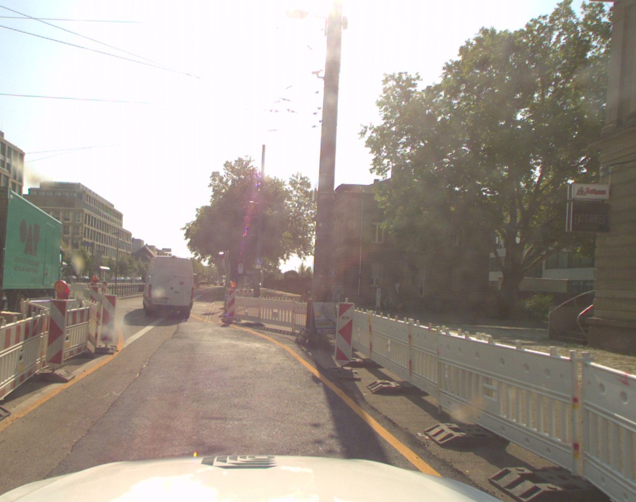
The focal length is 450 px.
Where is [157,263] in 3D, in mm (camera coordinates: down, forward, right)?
(509, 17725, -6730)

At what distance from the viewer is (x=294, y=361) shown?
8782 mm

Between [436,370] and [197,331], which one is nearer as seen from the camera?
[436,370]

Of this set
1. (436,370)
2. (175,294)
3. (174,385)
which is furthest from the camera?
(175,294)

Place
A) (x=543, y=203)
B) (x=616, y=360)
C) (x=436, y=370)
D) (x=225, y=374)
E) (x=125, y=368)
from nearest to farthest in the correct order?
(x=436, y=370) < (x=225, y=374) < (x=125, y=368) < (x=616, y=360) < (x=543, y=203)

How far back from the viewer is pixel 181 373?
293 inches

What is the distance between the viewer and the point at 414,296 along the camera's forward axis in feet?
142

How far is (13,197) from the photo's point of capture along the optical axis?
10.3 metres

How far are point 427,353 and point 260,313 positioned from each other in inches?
440

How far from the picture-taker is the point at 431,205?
35164 mm

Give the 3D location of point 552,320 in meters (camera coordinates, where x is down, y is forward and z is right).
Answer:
(2.26, 16.01, 7.24)

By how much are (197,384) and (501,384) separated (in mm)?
4071

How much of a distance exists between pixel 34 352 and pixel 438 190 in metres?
29.1

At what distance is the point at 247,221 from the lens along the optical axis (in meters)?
54.5

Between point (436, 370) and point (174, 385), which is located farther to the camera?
point (174, 385)

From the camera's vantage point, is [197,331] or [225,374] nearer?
[225,374]

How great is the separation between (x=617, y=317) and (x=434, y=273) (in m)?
28.8

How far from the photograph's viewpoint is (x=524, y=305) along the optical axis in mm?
36547

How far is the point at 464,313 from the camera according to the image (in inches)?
1497

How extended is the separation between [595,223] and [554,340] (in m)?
3.95

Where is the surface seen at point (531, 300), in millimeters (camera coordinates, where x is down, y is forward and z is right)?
(3823, 37377, 15445)

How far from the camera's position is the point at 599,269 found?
1449 centimetres

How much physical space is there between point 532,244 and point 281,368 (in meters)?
39.1
